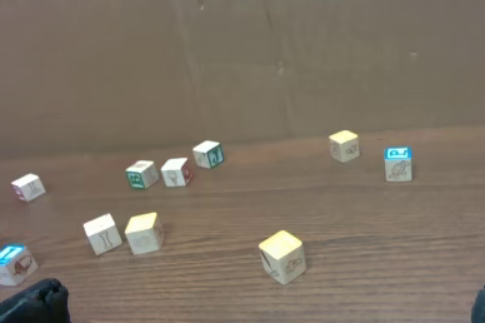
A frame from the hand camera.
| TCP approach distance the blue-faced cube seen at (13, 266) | 0.261 metres |
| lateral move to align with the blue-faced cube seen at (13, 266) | left: 0.282 metres |
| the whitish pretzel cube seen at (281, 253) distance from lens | 0.351 metres |
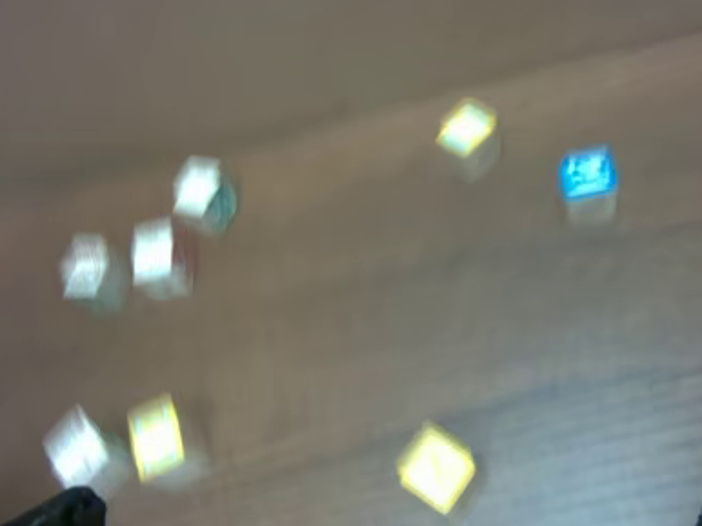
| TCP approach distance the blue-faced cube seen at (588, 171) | 0.282 metres |
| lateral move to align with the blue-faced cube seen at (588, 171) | right: 0.102 metres |
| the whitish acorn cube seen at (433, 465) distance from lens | 0.296 metres |
